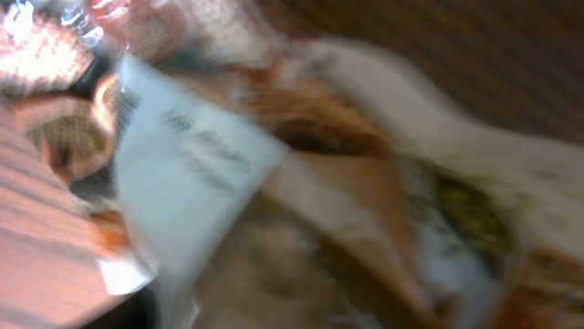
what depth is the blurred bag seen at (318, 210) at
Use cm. 6.8 centimeters
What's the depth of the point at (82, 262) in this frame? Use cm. 9.9 centimeters
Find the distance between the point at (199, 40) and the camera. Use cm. 6.4 centimeters
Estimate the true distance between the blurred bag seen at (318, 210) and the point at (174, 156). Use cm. 3.7 centimeters
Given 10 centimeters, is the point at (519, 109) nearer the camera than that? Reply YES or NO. YES
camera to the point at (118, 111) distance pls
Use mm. 69 millimeters
